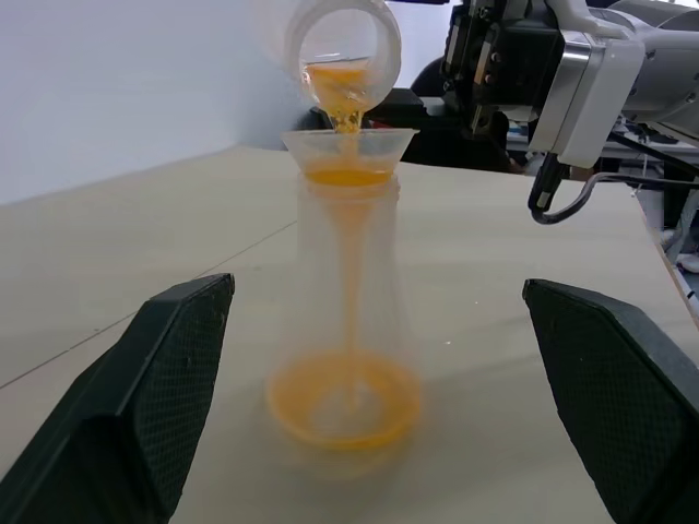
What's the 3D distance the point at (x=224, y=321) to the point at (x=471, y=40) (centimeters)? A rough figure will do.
17cm

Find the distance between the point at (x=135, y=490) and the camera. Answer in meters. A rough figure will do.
0.06m

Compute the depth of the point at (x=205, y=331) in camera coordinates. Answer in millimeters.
83mm

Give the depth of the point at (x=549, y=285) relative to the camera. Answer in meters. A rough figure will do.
0.09m

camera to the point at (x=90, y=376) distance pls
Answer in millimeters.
60mm

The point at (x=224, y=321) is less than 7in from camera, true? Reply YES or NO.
YES

